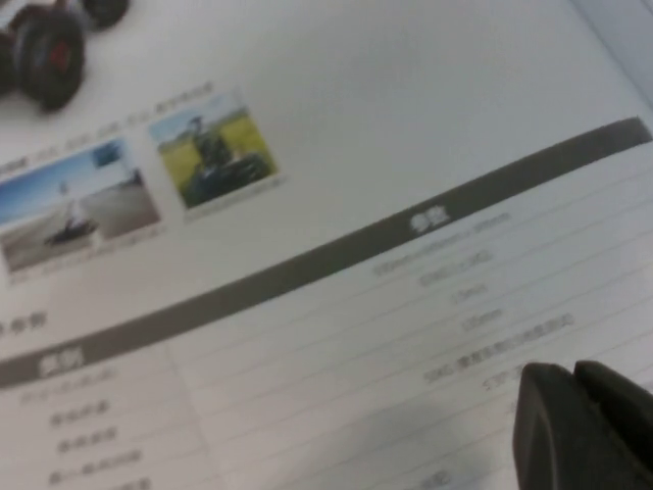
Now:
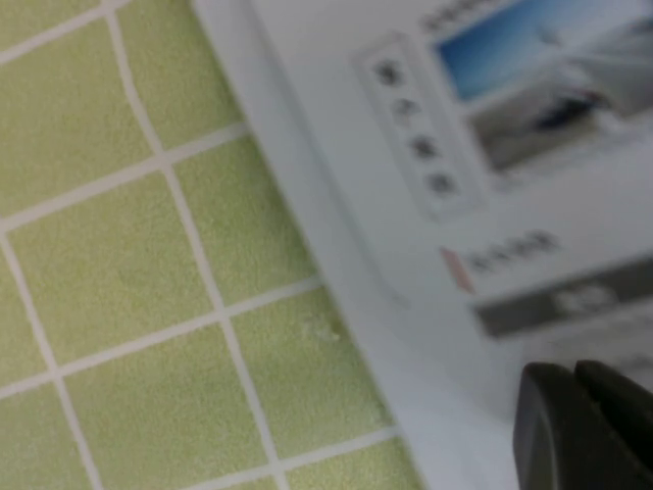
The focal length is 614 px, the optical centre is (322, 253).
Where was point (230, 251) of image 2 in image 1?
out of view
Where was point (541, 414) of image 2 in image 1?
on the gripper
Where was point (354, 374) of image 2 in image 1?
out of view
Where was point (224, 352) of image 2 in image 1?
out of view
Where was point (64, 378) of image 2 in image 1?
out of view
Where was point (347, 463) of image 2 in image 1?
out of view
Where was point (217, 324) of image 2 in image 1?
out of view
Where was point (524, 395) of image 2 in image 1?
on the gripper
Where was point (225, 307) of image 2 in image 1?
out of view
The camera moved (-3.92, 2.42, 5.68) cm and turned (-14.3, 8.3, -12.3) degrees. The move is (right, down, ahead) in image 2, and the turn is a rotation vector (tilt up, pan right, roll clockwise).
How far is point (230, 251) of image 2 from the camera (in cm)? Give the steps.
Same point in image 1: out of view, so can't triangulate
Estimated depth ~ 15.7 cm
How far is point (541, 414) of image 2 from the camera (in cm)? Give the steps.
Same point in image 1: it moves with the camera, so can't triangulate
Estimated depth ~ 9.6 cm
